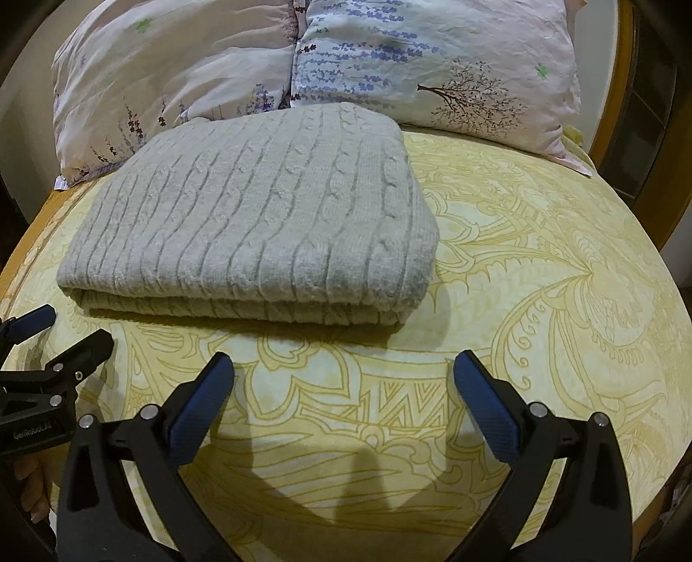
Using depth, how far is point column 462, row 347 from point column 277, row 341? Roughly is fine.
9 cm
Using depth, how far is point column 142, row 349 from point column 209, row 119? Roughly is fine.
29 cm
Using depth, how far is point column 522, row 413 from point column 373, row 151? Roughly is fine.
14 cm
the depth at point column 462, row 347? Roughly is fine.
11 cm
Relative to the camera, is point column 373, row 151 nearer than point column 216, row 254?
nope
Identify whichever of point column 142, row 349 and point column 522, row 413 lies farther from the camera.
point column 142, row 349
Need to know the nearer one: point column 277, row 341 or point column 209, row 119.
point column 277, row 341
